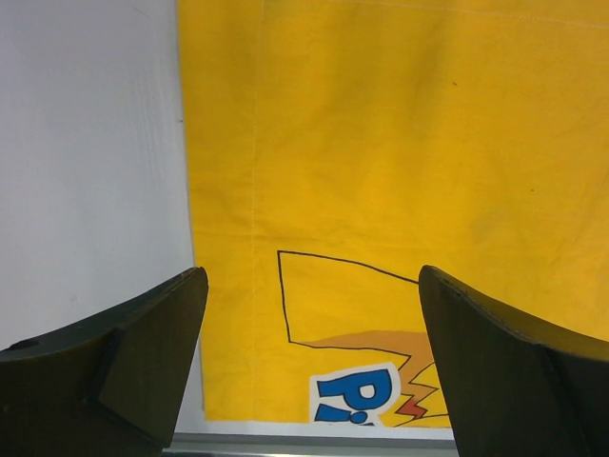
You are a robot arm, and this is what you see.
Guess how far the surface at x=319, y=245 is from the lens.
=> 26.3 cm
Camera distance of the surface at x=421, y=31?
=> 20.1 cm
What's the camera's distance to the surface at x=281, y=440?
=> 37.0 cm
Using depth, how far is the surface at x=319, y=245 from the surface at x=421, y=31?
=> 14.5 cm
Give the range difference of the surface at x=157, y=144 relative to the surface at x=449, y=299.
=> 11.5 cm
